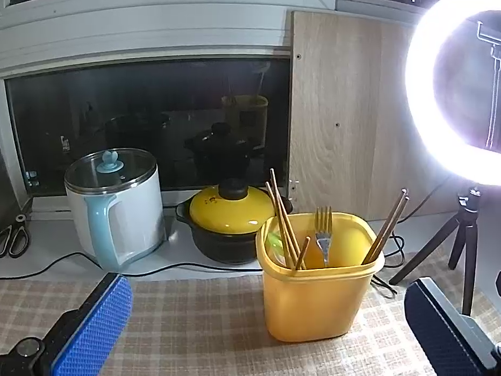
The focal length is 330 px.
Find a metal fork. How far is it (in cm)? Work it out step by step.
Location: (324, 212)
Edge pixels: (323, 207), (323, 257)
Apparent size = 257 − 207 = 50 px
Real size ≈ 6.8 cm
Depth = focal length × real size / apparent size = 330 × 6.8 / 50 = 44.9 cm
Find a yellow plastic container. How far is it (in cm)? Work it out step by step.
Location: (316, 302)
Edge pixels: (263, 282), (381, 267)
Apparent size = √((381 − 263)² + (282 − 267)²) = 119 px
Real size ≈ 13.5 cm
Depth = focal length × real size / apparent size = 330 × 13.5 / 119 = 37.4 cm
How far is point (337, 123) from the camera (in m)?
0.602
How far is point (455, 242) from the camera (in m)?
0.495
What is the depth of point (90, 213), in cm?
43.7
